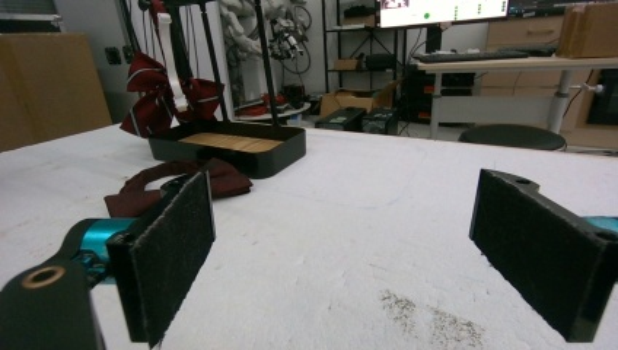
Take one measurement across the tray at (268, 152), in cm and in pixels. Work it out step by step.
Actual size ≈ 19.9 cm
Edges: (149, 141), (304, 155)
Size in pixels = √((304 − 149)² + (155 − 141)²) = 156 px
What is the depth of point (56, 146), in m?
0.508
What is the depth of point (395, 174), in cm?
32.2
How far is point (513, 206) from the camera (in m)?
0.068
